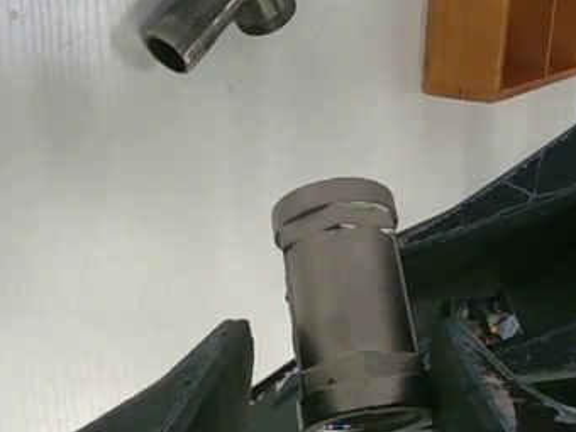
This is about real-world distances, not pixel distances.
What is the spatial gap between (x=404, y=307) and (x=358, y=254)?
0.043 ft

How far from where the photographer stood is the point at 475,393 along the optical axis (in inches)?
3.73

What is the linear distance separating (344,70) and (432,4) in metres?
0.094

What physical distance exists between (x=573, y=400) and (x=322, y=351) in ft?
0.241

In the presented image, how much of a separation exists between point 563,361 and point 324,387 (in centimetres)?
5.3

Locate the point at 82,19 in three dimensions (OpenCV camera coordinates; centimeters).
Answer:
(-6.6, -6.4, 24.5)

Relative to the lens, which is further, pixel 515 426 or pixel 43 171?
pixel 43 171

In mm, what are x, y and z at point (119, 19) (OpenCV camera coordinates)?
(-57, -67, 257)

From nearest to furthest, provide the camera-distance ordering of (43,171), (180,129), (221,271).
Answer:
1. (43,171)
2. (180,129)
3. (221,271)

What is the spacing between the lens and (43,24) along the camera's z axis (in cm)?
23.4

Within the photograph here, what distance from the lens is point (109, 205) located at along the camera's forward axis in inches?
10.62

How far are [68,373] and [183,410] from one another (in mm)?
192

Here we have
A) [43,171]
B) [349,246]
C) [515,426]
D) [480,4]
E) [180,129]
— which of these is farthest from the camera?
[480,4]

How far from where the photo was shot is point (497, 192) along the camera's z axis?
164 millimetres

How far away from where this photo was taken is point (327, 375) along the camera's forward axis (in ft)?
0.426

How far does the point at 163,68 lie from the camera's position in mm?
278

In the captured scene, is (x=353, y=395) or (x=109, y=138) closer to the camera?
(x=353, y=395)

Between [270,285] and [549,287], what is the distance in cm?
18.6

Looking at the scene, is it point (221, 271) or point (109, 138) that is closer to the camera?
point (109, 138)

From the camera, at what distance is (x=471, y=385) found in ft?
0.323

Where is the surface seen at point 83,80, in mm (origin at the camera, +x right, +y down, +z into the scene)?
(-67, -45, 250)

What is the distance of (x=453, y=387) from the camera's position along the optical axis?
0.105 metres

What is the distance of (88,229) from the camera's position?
0.867ft
